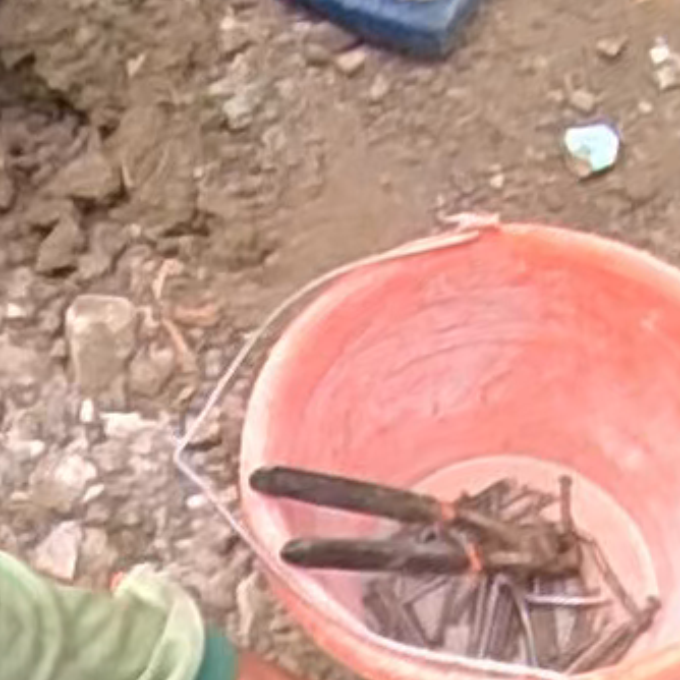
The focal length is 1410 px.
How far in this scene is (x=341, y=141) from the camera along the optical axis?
85.7cm

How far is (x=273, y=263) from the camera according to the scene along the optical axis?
85.2 cm

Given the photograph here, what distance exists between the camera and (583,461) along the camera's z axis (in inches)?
30.25

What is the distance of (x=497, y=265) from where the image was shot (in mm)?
693

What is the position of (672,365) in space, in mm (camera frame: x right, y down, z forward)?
(162, 12, 690)

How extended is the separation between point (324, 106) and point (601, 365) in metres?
0.252

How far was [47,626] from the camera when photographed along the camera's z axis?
1.615 feet

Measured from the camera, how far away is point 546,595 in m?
0.731

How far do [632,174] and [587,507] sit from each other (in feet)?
0.671

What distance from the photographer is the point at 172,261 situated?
0.866 meters

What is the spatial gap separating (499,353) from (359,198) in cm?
16.4

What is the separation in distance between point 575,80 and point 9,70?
35.6 cm

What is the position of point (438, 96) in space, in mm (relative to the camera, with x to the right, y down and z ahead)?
(60, -148, 856)

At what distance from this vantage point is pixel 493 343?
728mm

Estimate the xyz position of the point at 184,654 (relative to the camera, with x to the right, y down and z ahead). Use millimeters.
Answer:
(-58, 116, 523)

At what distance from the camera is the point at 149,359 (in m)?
0.829
